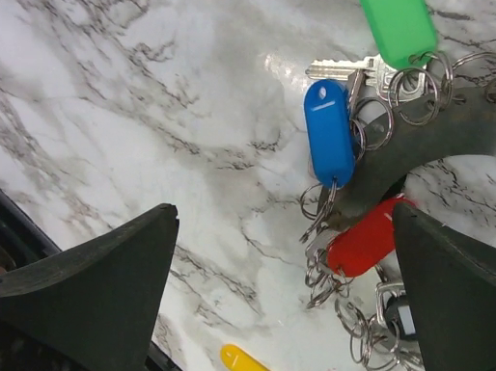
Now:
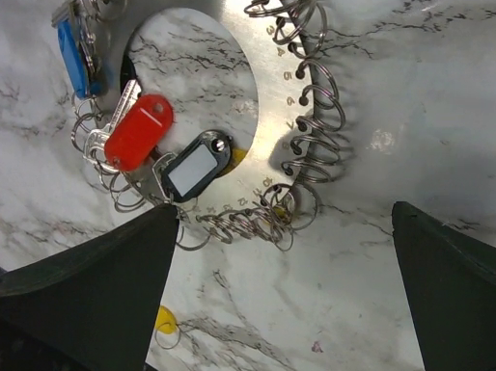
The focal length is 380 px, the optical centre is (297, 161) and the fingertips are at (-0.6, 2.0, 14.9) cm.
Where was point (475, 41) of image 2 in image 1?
out of view
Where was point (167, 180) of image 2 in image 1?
[394, 311]
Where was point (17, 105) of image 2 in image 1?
[182, 112]
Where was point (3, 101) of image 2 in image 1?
[160, 97]
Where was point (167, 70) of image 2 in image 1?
[453, 205]
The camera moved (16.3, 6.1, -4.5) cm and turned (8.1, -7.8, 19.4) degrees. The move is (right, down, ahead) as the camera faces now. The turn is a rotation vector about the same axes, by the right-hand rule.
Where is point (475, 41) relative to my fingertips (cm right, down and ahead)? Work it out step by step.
Same point in image 1: out of view, so can't triangulate
Estimated depth ~ 13.2 cm
Right of the camera = (x - centre x) * depth / focal length = (475 - 297) * 13.2 / 380 = 6.2 cm
Down from the camera = (y - centre y) * depth / focal length = (41 - 161) * 13.2 / 380 = -4.2 cm
From the fingertips = (right, down, depth) - fingertips = (6.2, -4.2, 13.2) - (-0.6, 2.0, 14.9) = (6.8, -6.2, -1.7) cm
Is that point where the fingertips would close? no
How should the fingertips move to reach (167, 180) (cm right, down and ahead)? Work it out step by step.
Same point in image 1: (394, 311)
Lens distortion: small
Corrected for the turn = (394, 311) rotated by (-8.1, 7.8, -19.4) degrees = (520, 330)
Parallax in x = 520 - 167 = 353 px
Pixels from centre = 520 - 297 = 223 px
Depth = (focal length * move right - pixels from centre * move ahead) / parallax = (380 * 16.3 - 223 * (-4.5)) / 353 = (6194 - (-1003.5)) / 353 = 7197.5 / 353 = 20.4 cm
Right of the camera = (x - centre x) * depth / focal length = (167 - 297) * 20.4 / 380 = -7.0 cm
Down from the camera = (y - centre y) * depth / focal length = (180 - 161) * 20.4 / 380 = 1.0 cm
From the fingertips = (right, down, depth) - fingertips = (-7.0, 1.0, 20.4) - (-0.6, 2.0, 14.9) = (-6.4, -1.0, 5.5) cm
Is that point where the fingertips would close? no
